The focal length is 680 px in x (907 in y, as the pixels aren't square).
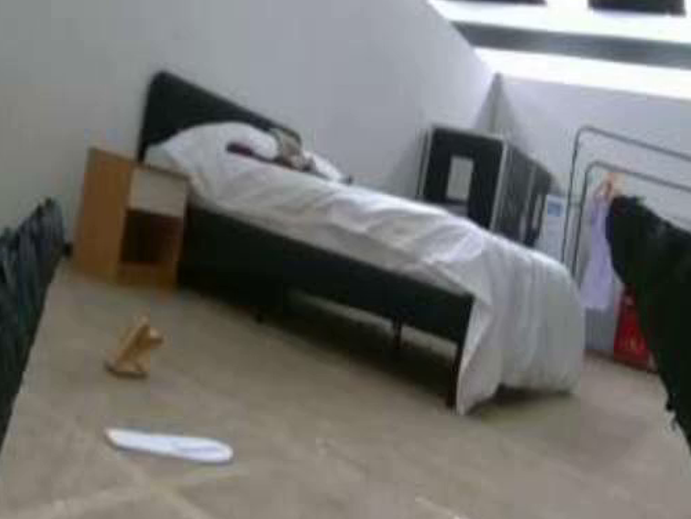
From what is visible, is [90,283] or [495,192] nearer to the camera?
[90,283]

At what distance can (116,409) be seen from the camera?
1.504m

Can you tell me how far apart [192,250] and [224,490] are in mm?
2123

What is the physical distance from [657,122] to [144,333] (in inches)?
265.35

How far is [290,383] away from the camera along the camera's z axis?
222.9 cm

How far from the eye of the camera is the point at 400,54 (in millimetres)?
5931

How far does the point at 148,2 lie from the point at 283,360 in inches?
72.02

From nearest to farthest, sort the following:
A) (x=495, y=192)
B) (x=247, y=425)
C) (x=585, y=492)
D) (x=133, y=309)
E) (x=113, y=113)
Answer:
(x=247, y=425) → (x=585, y=492) → (x=133, y=309) → (x=113, y=113) → (x=495, y=192)

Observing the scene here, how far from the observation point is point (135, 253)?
3.045 m

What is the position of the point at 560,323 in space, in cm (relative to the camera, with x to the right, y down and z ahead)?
(102.9, 22.7, 337.0)

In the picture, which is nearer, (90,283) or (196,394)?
(196,394)

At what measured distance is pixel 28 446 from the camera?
46.86 inches

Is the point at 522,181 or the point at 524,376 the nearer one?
the point at 524,376

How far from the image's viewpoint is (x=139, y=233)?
304.4 cm

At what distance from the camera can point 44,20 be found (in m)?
2.979

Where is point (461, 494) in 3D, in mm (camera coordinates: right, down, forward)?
(278, 429, 1692)

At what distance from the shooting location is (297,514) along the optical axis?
129.1cm

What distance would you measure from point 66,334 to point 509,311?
165.8 cm

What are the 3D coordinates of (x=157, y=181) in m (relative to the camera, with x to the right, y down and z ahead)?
(-0.874, -0.274, 3.055)

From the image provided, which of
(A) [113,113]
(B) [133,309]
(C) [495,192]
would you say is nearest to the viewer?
(B) [133,309]

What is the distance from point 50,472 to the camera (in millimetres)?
1130

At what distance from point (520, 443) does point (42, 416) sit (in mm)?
1613

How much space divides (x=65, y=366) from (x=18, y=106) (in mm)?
1626
